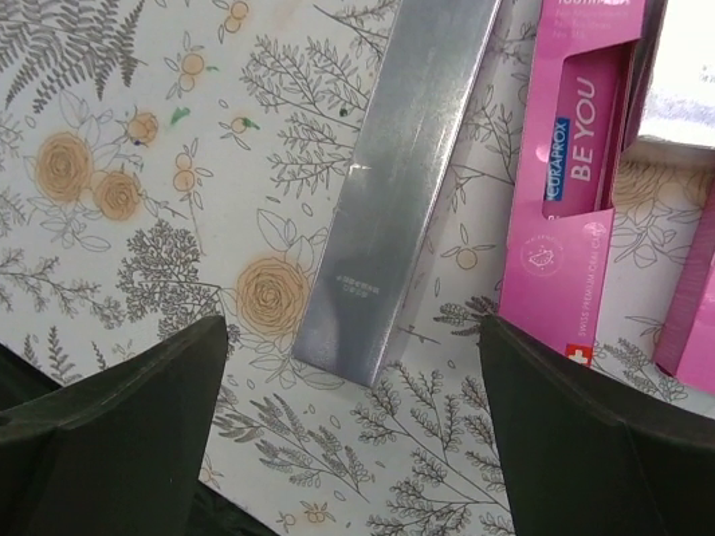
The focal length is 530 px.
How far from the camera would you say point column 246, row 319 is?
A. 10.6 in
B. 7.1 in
A
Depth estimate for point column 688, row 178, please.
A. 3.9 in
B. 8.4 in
B
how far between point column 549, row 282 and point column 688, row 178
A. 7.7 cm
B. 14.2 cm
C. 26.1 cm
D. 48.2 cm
A
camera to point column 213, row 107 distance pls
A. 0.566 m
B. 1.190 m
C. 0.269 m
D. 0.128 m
C
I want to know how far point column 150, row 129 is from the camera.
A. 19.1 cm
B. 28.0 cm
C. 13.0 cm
B
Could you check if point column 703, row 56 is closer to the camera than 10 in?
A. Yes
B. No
A
